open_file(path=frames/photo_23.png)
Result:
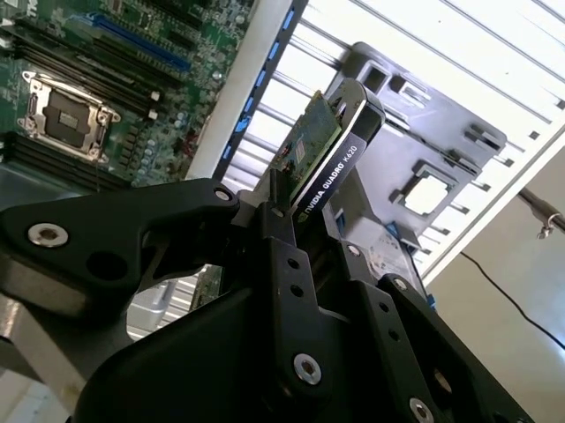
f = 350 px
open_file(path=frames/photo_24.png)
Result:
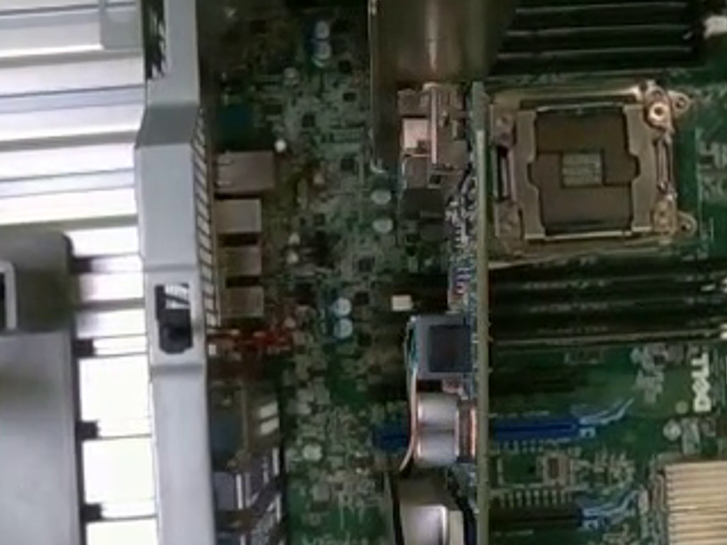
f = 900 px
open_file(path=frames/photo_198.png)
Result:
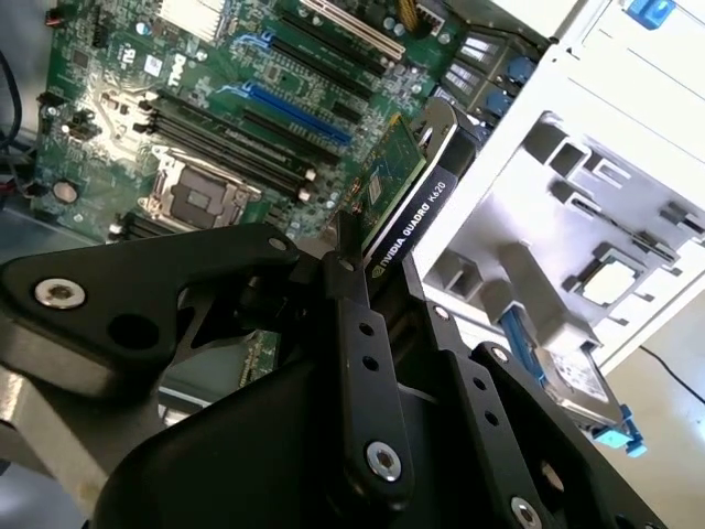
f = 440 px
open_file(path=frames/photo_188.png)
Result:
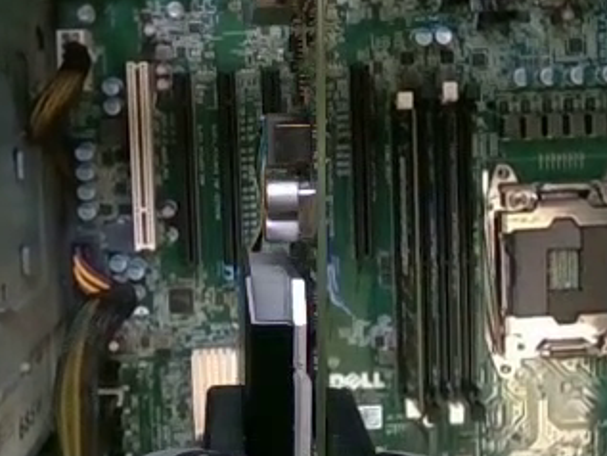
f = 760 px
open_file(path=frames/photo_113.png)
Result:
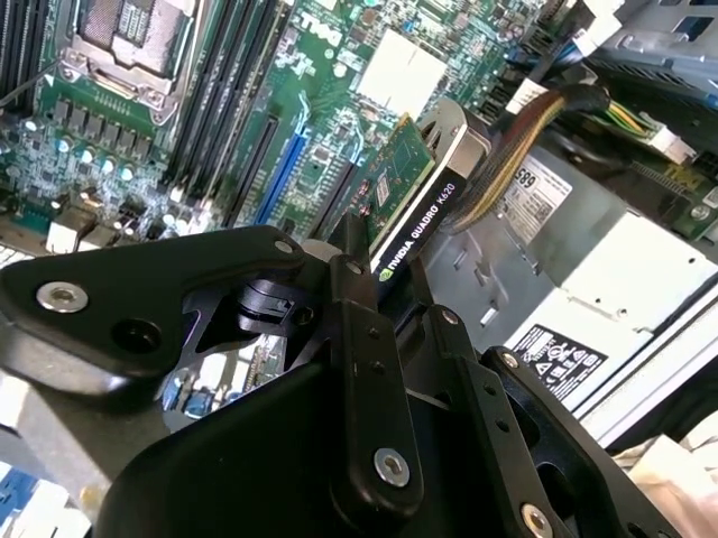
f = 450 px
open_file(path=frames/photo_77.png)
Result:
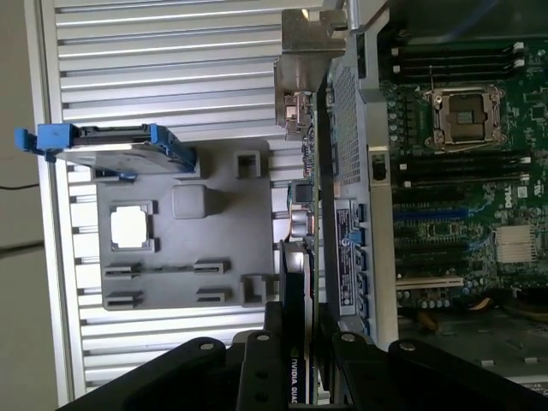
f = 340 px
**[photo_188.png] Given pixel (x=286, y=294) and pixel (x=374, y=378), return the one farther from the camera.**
Pixel (x=374, y=378)

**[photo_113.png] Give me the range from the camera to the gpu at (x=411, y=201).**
123 mm

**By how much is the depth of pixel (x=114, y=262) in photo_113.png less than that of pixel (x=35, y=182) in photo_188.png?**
234 mm

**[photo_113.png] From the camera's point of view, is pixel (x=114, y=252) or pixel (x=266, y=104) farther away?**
Pixel (x=266, y=104)

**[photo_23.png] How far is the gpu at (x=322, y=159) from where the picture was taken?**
126 mm

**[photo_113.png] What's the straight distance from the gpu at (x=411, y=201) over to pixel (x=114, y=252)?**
75 mm

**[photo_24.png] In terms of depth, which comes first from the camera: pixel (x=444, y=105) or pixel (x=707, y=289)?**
Pixel (x=444, y=105)

